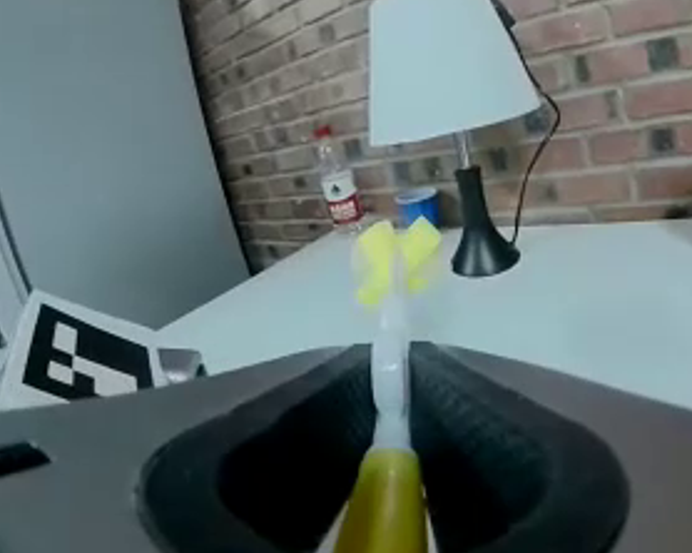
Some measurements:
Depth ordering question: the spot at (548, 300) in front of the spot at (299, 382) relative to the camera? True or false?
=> false
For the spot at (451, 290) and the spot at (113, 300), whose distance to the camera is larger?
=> the spot at (113, 300)
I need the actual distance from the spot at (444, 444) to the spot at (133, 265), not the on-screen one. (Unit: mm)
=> 834 mm
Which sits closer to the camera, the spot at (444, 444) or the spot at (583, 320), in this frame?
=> the spot at (444, 444)
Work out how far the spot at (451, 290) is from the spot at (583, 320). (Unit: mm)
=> 166 mm
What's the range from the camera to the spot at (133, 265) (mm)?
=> 780 mm
